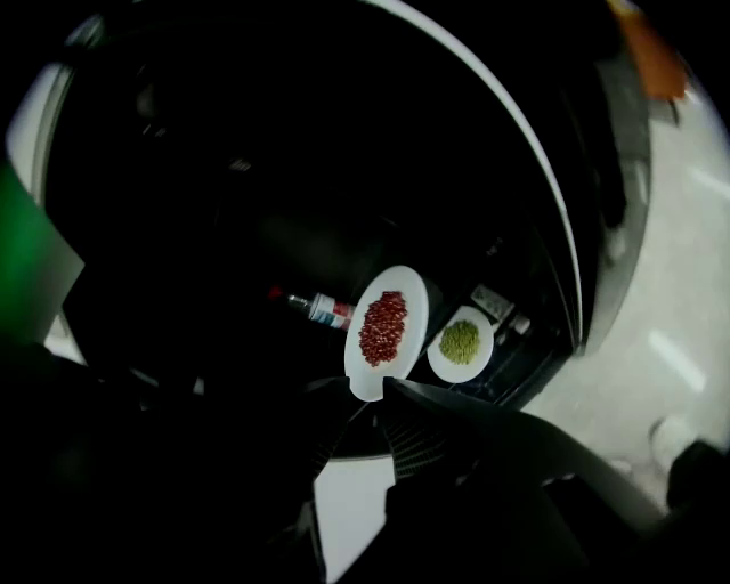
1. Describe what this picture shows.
A wide-angle view past a dark gripper shows a white oval plate of red beans, a smaller white plate of green beans and a bottle with a label on a dark surface.
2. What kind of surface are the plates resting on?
They are on a very dark, black surface.
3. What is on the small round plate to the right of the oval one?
A pile of small green beans
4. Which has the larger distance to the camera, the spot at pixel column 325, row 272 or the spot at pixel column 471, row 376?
spot at pixel column 325, row 272
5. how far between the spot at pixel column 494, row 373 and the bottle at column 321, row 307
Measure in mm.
604
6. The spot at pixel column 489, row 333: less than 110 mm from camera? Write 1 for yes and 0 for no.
0
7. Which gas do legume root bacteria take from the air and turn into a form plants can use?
Nitrogen
